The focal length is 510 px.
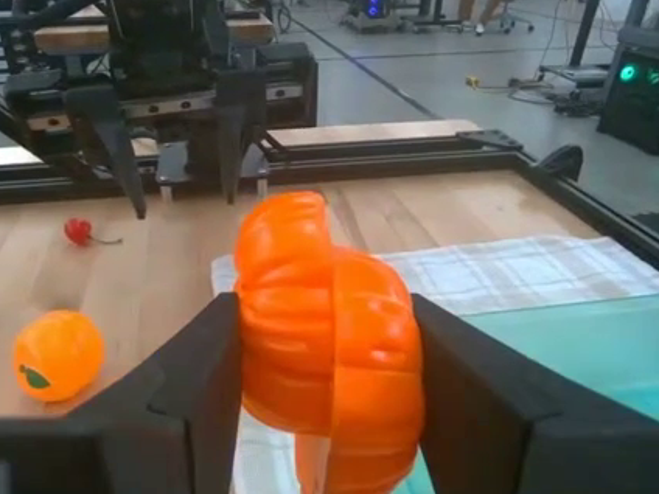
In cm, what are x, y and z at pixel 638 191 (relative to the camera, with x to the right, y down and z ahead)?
(149.1, -27.1, 265.2)

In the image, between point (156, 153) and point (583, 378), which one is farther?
point (156, 153)

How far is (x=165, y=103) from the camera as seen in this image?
0.303 meters

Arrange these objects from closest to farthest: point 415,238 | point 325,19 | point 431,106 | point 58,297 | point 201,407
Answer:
point 201,407, point 58,297, point 415,238, point 431,106, point 325,19

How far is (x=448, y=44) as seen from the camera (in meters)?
4.924

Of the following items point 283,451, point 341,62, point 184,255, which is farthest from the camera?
point 341,62

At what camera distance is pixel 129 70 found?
0.290 meters

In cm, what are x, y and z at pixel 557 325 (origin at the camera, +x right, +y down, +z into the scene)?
(12.7, 4.4, 30.2)

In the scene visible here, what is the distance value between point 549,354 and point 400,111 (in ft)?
10.624

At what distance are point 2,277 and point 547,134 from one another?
3380mm

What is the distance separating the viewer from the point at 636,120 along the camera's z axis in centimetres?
317.3

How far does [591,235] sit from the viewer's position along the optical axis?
0.514 m

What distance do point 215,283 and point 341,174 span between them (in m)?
0.251

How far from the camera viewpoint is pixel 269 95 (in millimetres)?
315

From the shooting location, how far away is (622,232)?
49.8cm

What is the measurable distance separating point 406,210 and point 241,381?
460 millimetres

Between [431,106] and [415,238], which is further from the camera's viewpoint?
[431,106]

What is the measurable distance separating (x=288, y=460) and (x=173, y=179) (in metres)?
0.353

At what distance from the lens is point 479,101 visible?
12.645 feet

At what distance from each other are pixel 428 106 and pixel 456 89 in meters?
0.553

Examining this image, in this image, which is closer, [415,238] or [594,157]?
[415,238]

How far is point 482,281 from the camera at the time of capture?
427mm

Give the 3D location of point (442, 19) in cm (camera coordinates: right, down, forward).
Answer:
(114.1, -234.9, 532.6)
